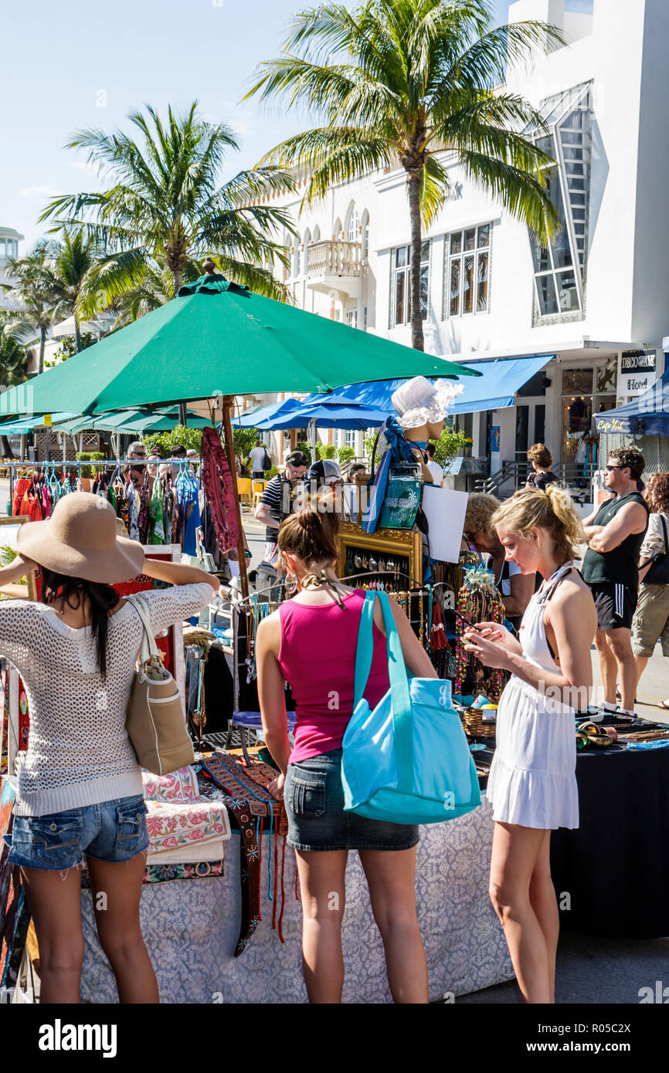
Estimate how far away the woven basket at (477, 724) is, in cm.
435.9
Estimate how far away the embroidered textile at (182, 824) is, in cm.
326.0
